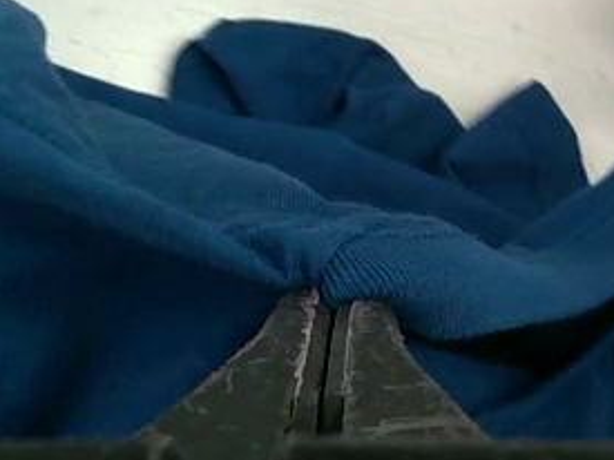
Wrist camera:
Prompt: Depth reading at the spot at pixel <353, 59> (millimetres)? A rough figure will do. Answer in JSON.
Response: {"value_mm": 310}

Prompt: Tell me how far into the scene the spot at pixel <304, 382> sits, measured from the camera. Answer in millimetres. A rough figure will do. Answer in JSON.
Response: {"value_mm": 98}

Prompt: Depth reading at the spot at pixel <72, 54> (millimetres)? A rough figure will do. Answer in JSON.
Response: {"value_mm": 302}

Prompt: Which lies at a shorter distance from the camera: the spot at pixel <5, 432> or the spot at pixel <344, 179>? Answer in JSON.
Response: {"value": "spot at pixel <5, 432>"}

